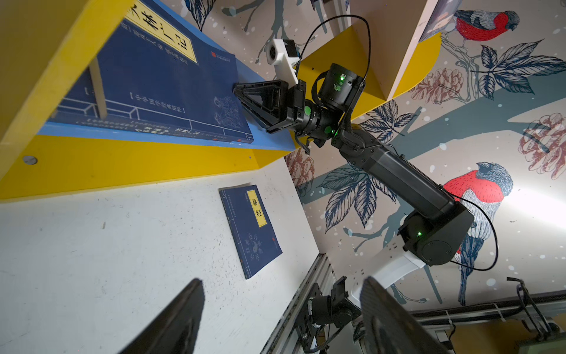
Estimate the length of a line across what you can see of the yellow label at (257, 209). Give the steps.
Actual size ≈ 9.3 cm
Opposite edges: (250, 190), (263, 225)
Size in pixels = √((263 − 250)² + (225 − 190)²) = 37 px
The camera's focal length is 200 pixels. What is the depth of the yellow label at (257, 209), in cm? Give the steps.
Distance from the camera = focal length × actual size ÷ size in pixels = 200 × 9.3 ÷ 37 = 50.3 cm
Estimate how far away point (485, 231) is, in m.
0.646
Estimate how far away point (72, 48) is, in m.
0.090
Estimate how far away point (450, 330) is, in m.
0.685
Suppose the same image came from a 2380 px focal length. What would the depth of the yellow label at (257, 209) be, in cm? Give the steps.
Distance from the camera = focal length × actual size ÷ size in pixels = 2380 × 9.3 ÷ 37 = 598.2 cm
